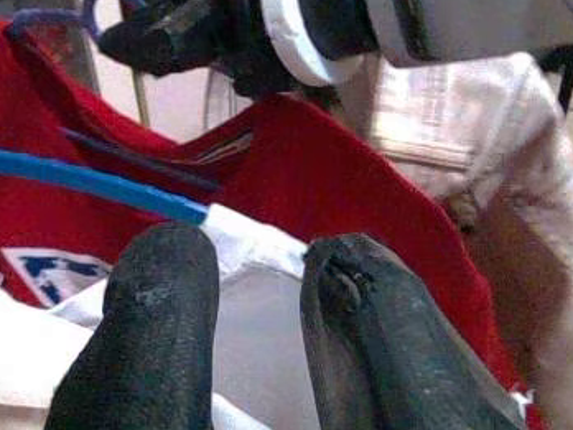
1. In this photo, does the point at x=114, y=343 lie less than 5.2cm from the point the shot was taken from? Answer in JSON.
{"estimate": false}
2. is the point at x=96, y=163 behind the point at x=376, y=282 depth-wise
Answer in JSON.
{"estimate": true}
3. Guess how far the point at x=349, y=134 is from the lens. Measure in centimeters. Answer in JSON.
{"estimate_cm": 30.6}
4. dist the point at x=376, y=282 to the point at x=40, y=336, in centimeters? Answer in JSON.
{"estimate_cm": 12.5}
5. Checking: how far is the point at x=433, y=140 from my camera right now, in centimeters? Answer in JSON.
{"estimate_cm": 48.5}
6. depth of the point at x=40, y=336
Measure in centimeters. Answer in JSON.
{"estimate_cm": 17.4}
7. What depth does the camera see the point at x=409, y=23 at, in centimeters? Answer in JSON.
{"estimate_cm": 22.5}
